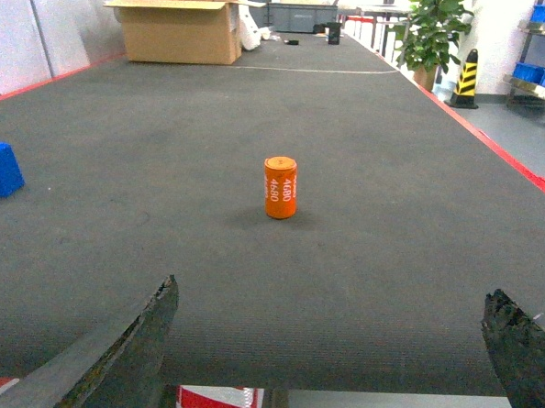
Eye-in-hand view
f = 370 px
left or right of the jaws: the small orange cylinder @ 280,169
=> left
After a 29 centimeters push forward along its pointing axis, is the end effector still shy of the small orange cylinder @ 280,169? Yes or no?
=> Yes.
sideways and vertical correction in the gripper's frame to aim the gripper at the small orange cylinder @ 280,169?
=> 2.9 centimeters to the left, then 14.9 centimeters down.
